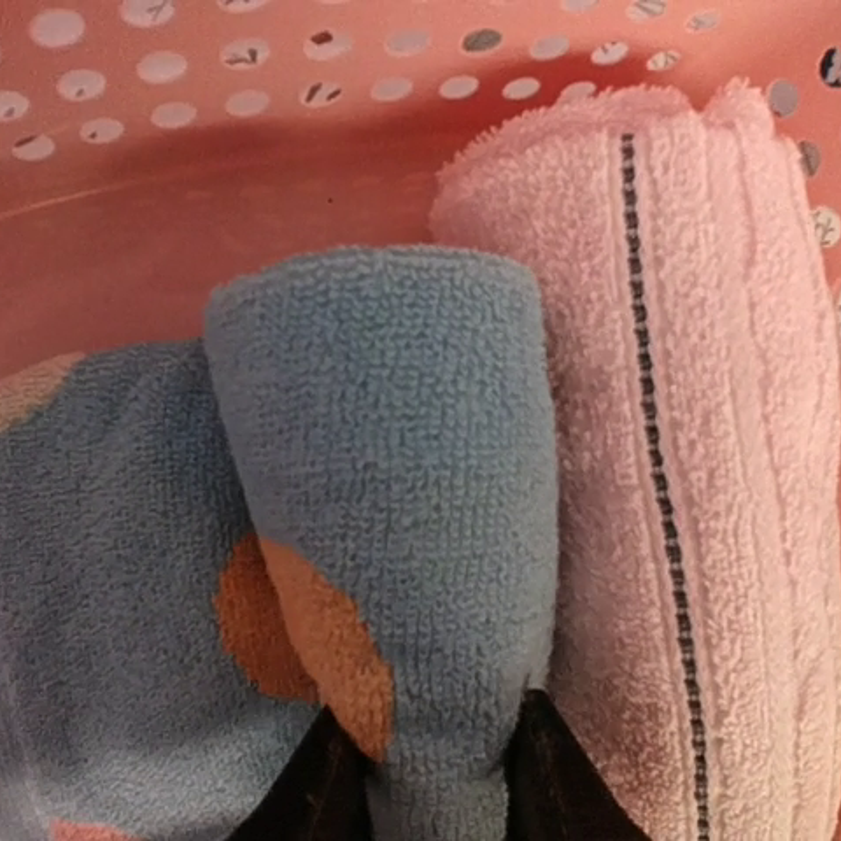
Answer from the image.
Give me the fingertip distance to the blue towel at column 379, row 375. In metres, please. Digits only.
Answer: 0.061
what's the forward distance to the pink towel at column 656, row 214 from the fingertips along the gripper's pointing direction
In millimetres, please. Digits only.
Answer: 26
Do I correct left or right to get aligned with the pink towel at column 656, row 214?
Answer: right
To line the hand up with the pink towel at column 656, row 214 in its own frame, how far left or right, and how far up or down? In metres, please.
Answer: 0.033 to the right, then 0.078 up
